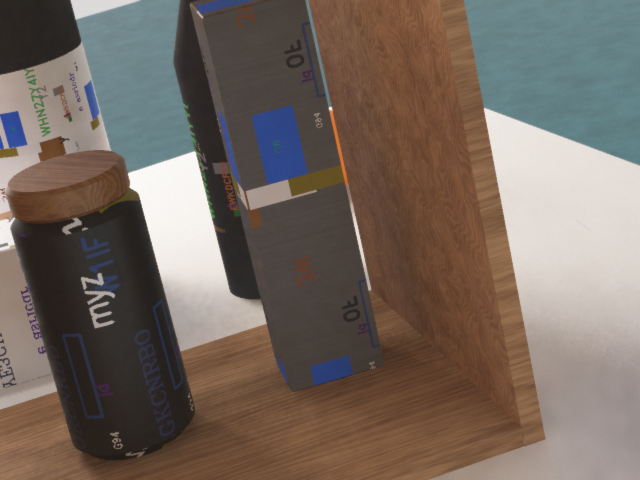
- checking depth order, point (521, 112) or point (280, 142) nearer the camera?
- That's point (280, 142).
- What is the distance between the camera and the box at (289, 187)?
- Depth: 0.808 metres.
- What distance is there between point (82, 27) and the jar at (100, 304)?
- Close to 4.600 metres.
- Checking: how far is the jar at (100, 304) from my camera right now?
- Somewhere near 0.778 metres.
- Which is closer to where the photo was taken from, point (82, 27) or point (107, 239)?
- Looks like point (107, 239).
